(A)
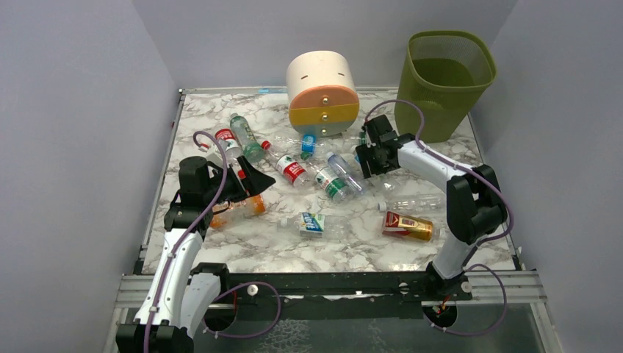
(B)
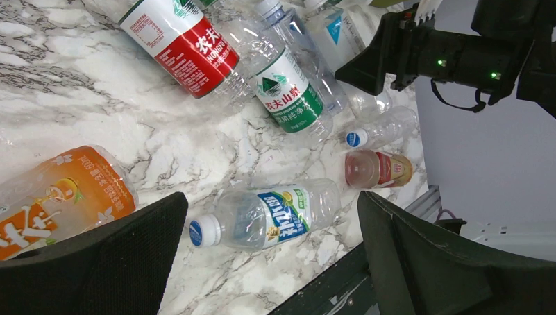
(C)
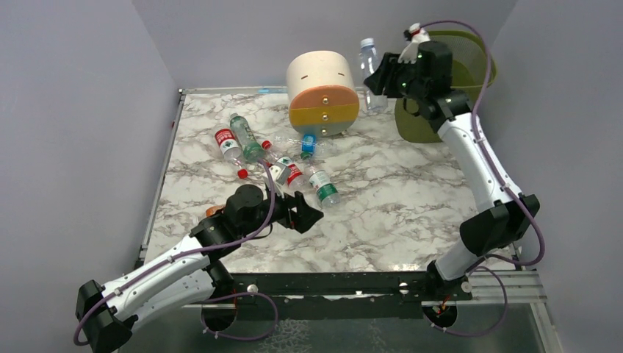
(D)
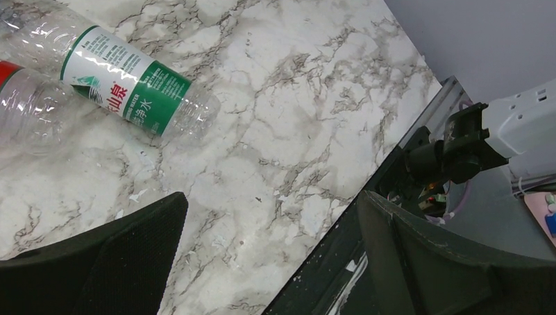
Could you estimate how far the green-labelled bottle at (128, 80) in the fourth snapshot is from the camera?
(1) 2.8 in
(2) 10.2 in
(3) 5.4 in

2

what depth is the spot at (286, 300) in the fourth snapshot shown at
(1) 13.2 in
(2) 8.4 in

1

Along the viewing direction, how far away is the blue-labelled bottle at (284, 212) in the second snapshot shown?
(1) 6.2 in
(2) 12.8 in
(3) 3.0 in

2

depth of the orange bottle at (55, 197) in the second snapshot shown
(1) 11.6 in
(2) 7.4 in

2

